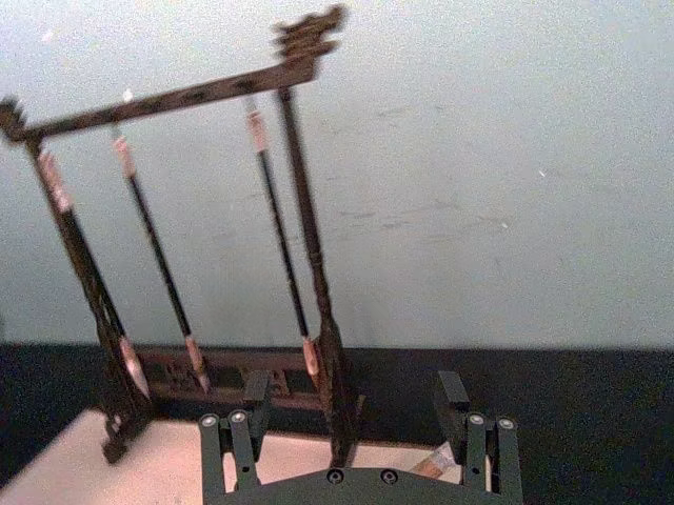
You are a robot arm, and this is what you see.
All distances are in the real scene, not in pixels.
Question: What's the straight distance from the spot at pixel [196, 442] over to the spot at pixel [437, 321]? Round it. Say it as you would aloud.
Answer: thirty-one centimetres

Question: Tell me the distance from the viewpoint to the spot at pixel [130, 322]. Round it. Say it as you would aloud.
Answer: sixty-six centimetres

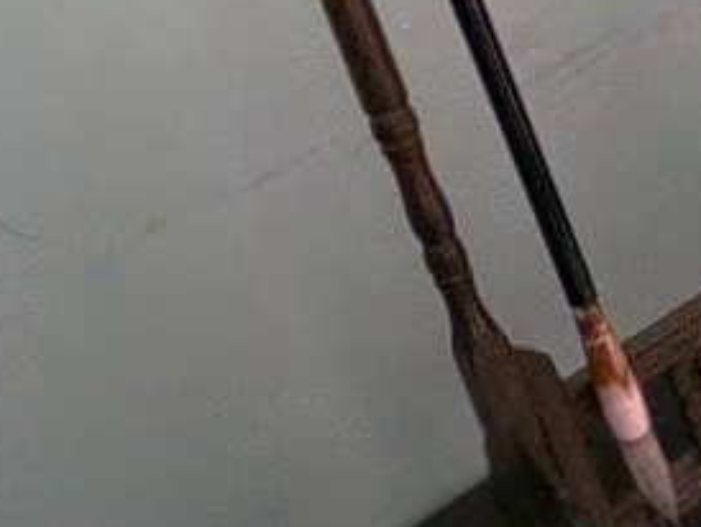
Question: What's the straight distance from the spot at pixel [308, 338] over to the spot at pixel [101, 466]? Round it. Say it as you would aloud.
Answer: ten centimetres

Question: Tell me the distance from the viewpoint to the spot at pixel [47, 267]. Round it. Say it as you would aloud.
Answer: forty centimetres

